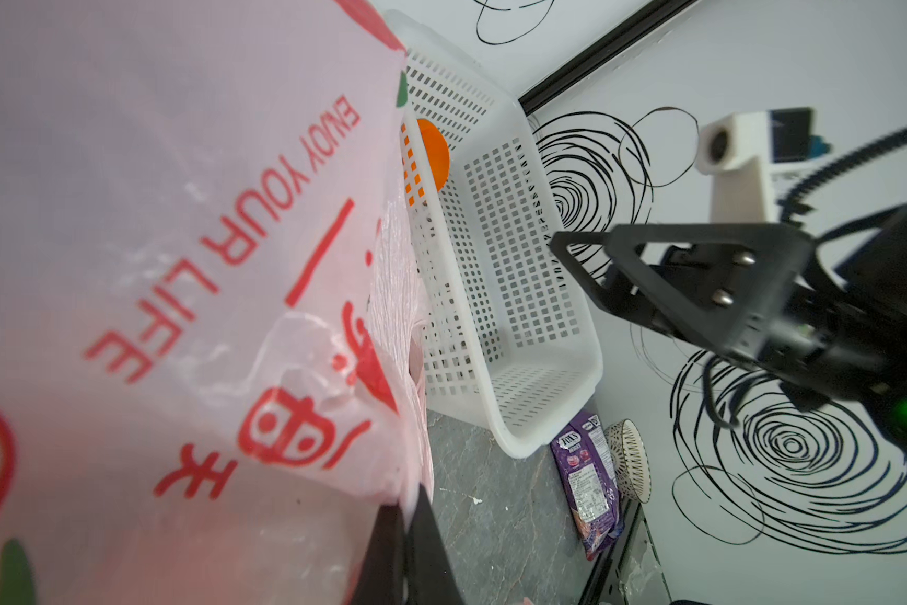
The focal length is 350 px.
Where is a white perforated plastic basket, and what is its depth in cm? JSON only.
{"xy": [512, 351], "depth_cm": 46.2}
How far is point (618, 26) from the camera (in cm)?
60.1
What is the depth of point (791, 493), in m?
0.54
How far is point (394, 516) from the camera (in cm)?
7.7
